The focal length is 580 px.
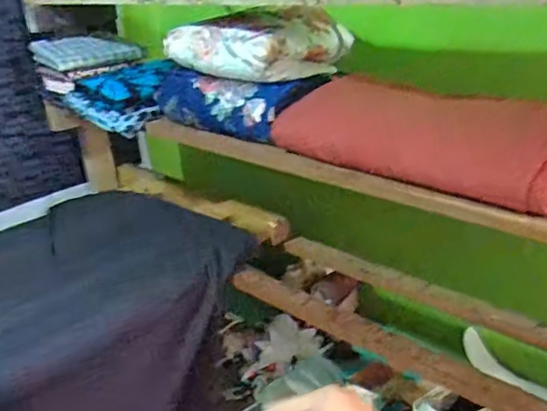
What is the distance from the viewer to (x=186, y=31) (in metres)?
0.95

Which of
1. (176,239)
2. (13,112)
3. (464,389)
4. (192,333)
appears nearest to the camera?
(464,389)

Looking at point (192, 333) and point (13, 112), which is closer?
point (192, 333)

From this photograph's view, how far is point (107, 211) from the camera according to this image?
1.16 metres

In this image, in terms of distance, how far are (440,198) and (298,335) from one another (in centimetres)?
55.7

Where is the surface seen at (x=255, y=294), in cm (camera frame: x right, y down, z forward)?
(-2.9, 14.3, 93.8)

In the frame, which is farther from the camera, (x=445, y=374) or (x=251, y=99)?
(x=251, y=99)

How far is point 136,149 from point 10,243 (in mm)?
486

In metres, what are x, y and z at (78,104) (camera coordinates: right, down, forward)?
(-0.354, -0.183, 1.055)

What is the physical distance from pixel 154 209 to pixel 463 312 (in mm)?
602

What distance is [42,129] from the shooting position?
52.44 inches

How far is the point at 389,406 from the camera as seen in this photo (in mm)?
967

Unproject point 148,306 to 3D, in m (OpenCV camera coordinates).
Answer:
(-0.200, 0.161, 0.933)

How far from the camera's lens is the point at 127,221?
3.663 ft

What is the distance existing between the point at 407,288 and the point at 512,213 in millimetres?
391

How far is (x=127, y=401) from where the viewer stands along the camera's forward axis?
0.90 meters

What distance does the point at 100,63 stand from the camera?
1.15m

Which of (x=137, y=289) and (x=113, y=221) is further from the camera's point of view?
(x=113, y=221)

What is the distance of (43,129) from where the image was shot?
4.369 feet

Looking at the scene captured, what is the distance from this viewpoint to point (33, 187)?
133.8cm

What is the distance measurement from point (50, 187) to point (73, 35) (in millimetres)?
360

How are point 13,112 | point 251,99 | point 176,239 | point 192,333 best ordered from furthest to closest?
point 13,112 → point 176,239 → point 192,333 → point 251,99

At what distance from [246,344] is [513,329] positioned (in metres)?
0.52
